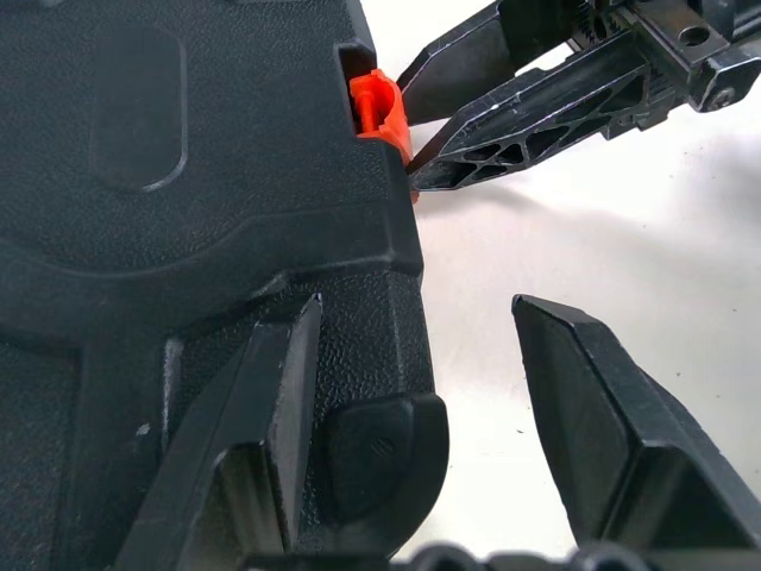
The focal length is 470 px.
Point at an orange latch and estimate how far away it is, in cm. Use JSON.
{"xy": [376, 95], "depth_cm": 14.7}
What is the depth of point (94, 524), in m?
0.085
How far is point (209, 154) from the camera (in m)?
0.125
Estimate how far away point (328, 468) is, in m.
0.096
